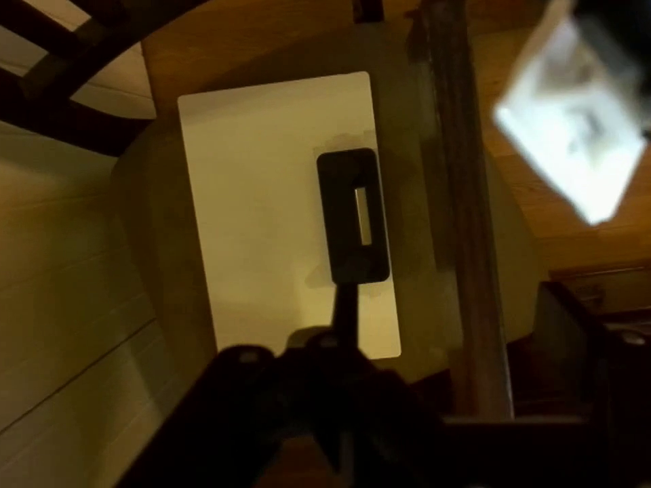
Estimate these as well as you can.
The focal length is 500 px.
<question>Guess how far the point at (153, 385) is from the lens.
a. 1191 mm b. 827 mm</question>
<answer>b.</answer>
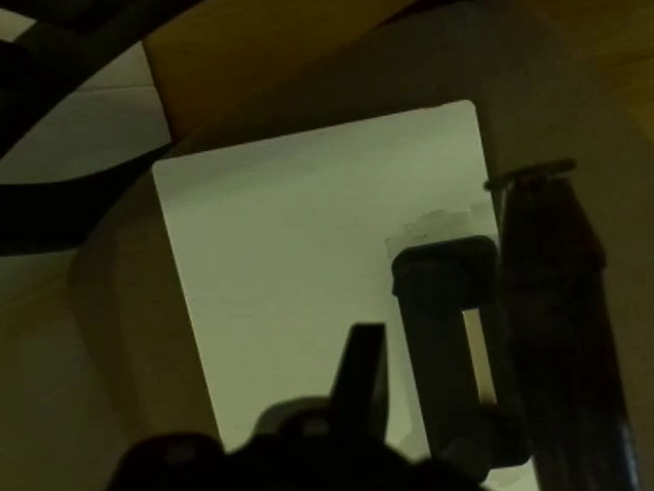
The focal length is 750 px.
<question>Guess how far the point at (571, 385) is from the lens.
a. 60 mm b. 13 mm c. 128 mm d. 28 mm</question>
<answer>c.</answer>
